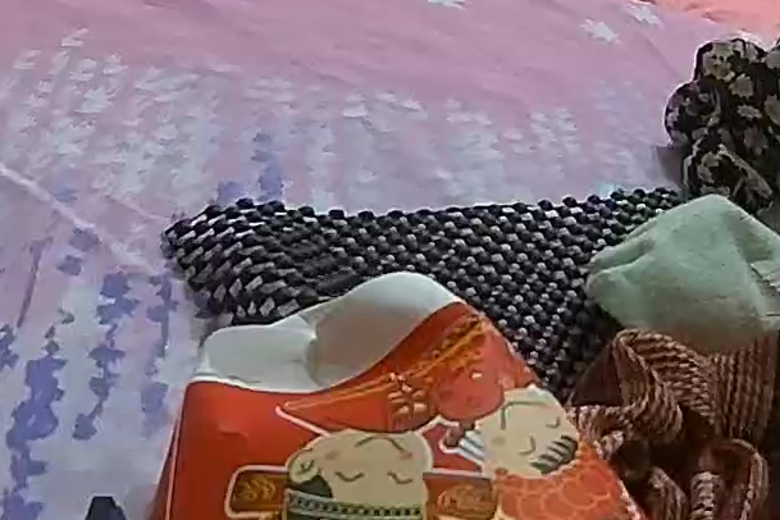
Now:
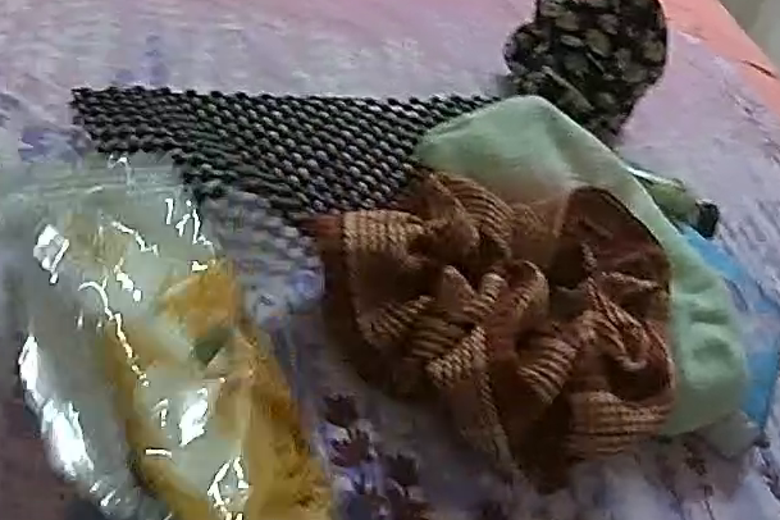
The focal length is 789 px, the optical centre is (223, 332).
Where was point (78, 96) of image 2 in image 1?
[172, 226]
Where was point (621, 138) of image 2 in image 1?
out of view
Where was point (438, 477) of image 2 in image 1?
out of view
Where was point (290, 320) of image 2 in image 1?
out of view
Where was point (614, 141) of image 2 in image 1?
out of view
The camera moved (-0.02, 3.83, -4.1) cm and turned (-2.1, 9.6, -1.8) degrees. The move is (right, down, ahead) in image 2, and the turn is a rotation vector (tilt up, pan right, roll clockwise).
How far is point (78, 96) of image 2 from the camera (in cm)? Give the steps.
Same point in image 1: (172, 226)
Lens distortion: too large to triangulate
Estimated depth ~ 23.4 cm
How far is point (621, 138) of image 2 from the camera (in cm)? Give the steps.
Same point in image 1: out of view, so can't triangulate
Estimated depth ~ 30.8 cm
